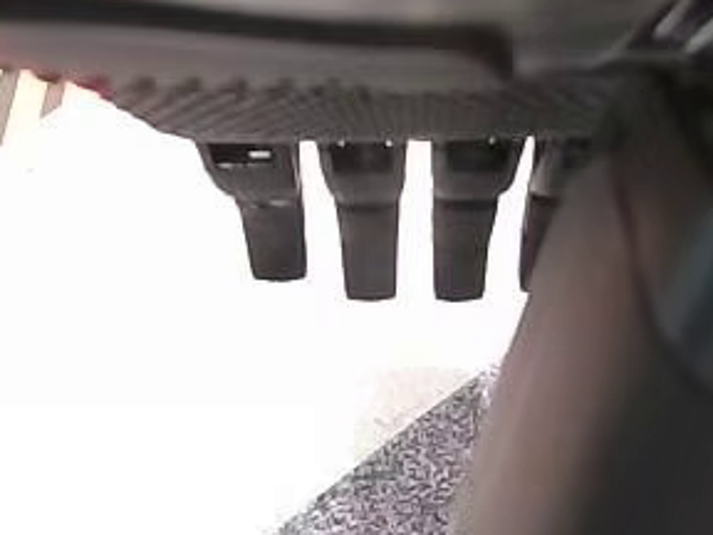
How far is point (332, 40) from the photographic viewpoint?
0.058 m

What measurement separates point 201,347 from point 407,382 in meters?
0.148

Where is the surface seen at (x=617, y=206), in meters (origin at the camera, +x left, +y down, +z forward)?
(-0.017, -0.004, 0.049)

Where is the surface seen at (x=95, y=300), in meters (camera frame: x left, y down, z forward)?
(0.188, 0.026, 0.561)

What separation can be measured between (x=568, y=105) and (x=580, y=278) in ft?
0.073

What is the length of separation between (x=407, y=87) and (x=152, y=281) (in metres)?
0.522

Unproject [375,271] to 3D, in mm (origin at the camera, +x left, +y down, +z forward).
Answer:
(-5, 1, 185)

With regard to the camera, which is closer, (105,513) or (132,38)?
(132,38)

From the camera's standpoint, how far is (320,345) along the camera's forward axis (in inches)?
20.80

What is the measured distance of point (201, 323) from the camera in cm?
54.4

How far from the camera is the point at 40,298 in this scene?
1.858 feet

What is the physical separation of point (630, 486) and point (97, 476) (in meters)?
0.505

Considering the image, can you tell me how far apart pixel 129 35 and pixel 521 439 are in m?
0.043

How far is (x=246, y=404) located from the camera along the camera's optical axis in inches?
20.20

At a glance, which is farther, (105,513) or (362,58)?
(105,513)

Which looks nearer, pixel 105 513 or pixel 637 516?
pixel 637 516

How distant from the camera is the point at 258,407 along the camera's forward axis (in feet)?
1.677

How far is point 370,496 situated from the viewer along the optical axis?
0.475 meters

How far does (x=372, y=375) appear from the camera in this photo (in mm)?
515

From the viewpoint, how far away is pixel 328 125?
0.278ft

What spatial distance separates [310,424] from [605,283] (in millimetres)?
470
